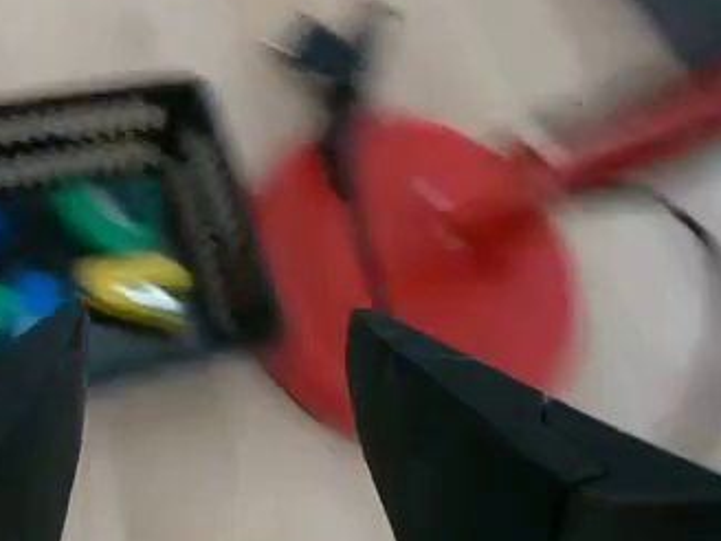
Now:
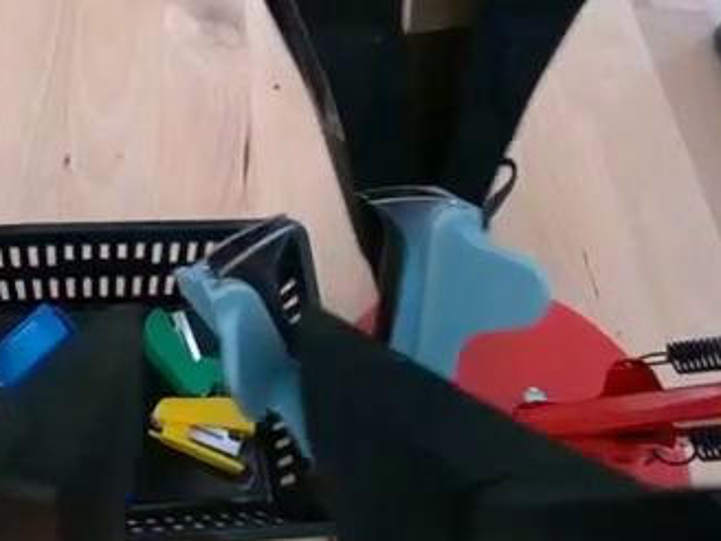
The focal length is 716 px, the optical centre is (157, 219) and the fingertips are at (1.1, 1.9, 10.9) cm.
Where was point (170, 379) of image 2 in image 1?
[95, 249]
